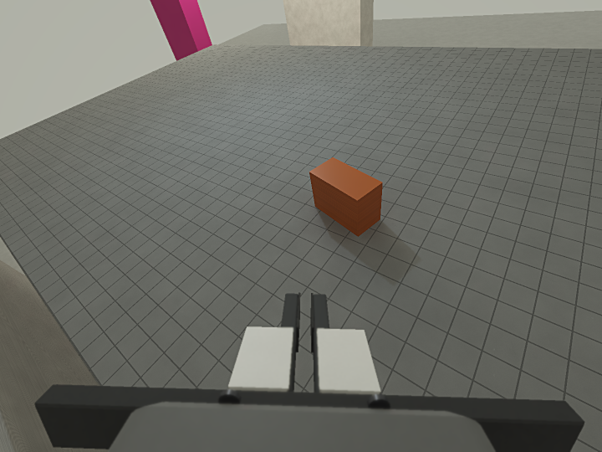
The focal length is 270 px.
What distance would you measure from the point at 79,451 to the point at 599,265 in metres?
0.819

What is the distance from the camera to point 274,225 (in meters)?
0.429

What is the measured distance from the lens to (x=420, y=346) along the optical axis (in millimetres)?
276

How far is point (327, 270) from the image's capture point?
1.168ft

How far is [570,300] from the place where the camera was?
0.927 ft

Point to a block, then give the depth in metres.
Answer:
(347, 195), 0.349 metres

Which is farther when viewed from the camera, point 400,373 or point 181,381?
point 181,381

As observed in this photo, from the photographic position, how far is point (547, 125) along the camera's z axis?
1.612 ft

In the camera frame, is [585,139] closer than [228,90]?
Yes

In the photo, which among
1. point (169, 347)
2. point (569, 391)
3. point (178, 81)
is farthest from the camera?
point (178, 81)

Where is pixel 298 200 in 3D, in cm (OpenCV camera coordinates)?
(-0.4, -4.3, 46.1)

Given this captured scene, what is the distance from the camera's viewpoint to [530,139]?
47.2 centimetres

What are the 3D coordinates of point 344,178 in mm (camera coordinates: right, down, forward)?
(59, -64, 371)

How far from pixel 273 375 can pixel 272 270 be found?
299mm

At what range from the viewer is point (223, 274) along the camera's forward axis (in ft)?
1.243

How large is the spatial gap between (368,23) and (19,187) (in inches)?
104.78

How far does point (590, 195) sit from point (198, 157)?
26.72 inches

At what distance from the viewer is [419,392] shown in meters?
0.250
